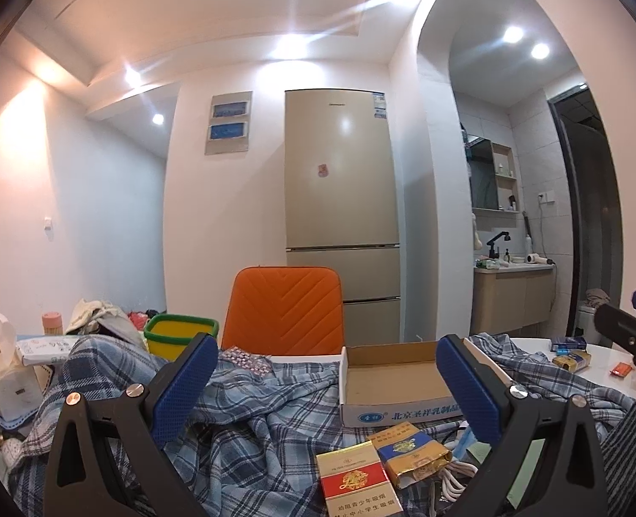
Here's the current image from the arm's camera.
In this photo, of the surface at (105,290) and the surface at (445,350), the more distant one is the surface at (105,290).
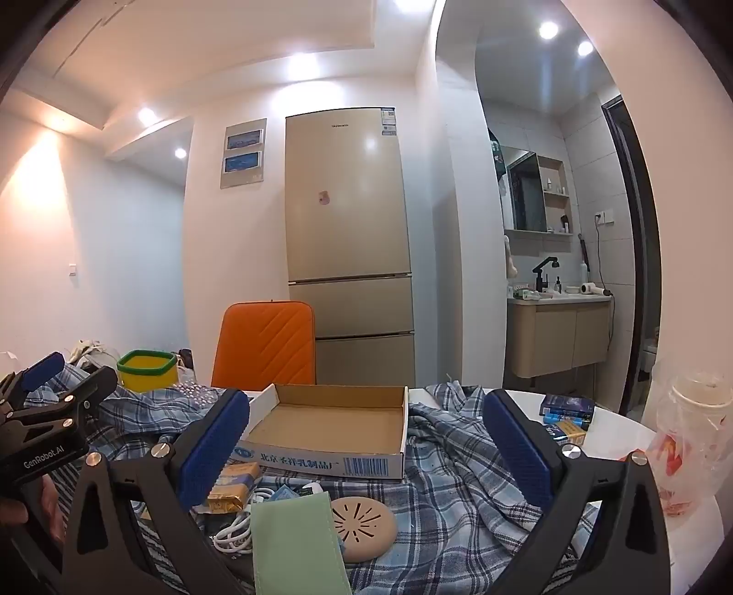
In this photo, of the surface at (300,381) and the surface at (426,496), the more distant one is the surface at (300,381).
